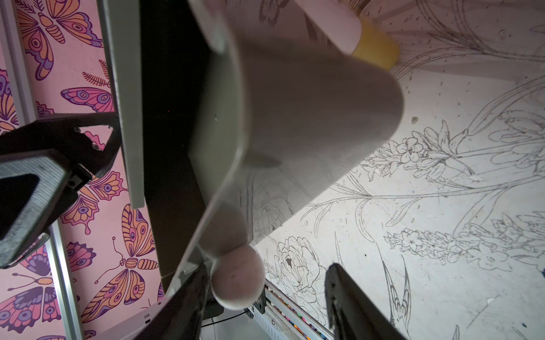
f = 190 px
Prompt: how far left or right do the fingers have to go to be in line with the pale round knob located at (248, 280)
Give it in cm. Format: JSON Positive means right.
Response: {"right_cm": -0.9}

